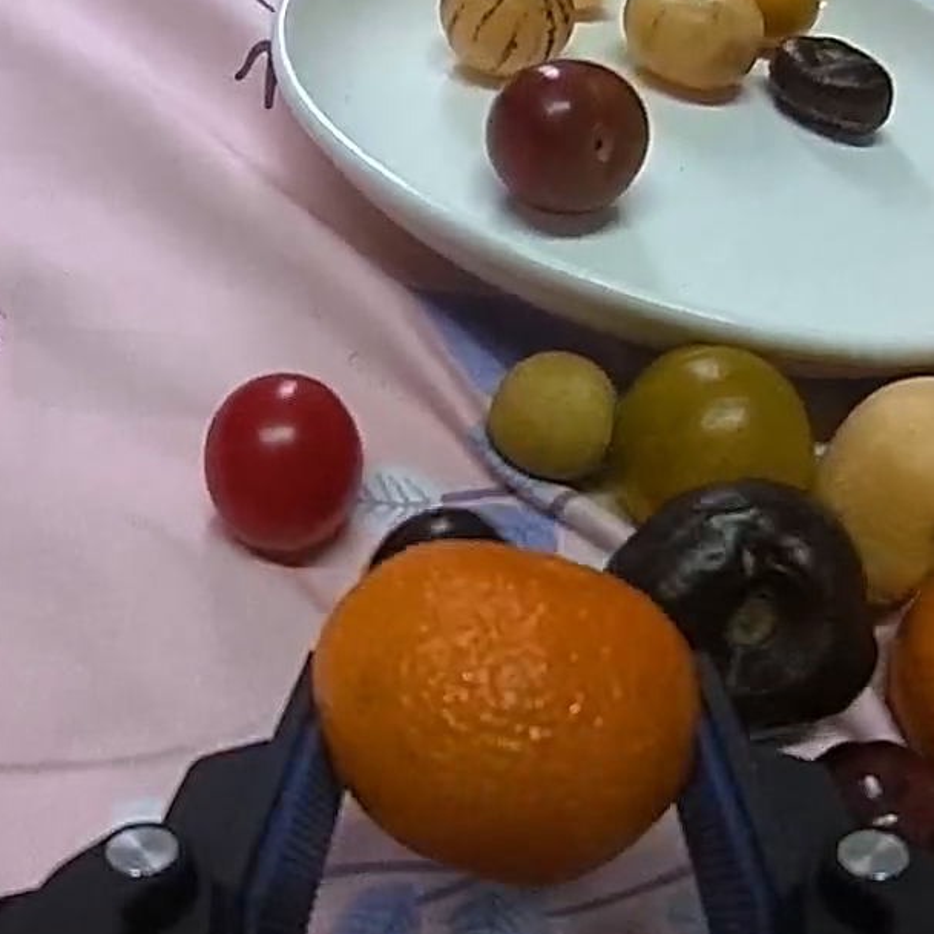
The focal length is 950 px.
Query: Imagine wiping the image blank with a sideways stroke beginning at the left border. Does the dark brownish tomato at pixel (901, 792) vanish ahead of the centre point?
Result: No.
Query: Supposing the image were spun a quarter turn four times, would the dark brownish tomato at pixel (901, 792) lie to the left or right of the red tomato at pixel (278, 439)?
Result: Right.
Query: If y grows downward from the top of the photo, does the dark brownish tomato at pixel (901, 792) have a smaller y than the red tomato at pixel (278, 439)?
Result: No.
